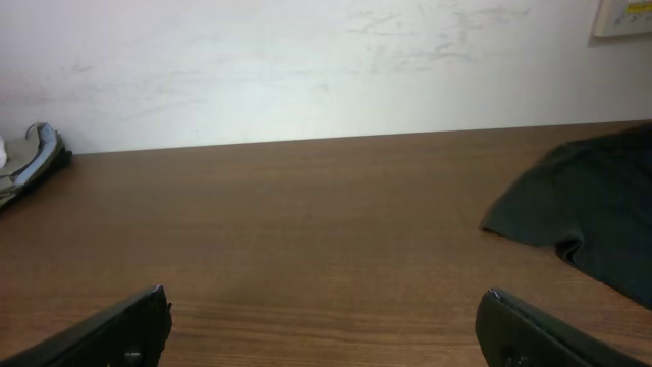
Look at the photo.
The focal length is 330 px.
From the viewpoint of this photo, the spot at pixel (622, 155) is 45.2 cm away.
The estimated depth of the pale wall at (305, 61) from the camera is 56.5 cm.
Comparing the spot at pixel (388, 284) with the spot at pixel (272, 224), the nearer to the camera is the spot at pixel (388, 284).
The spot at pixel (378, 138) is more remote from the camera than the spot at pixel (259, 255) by 23.1 cm.
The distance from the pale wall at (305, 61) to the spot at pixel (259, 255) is 34.9 cm.
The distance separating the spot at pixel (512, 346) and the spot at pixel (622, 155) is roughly 53.0 cm.
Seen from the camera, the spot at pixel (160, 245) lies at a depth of 40.9 cm.
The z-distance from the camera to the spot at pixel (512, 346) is 7.9 cm.
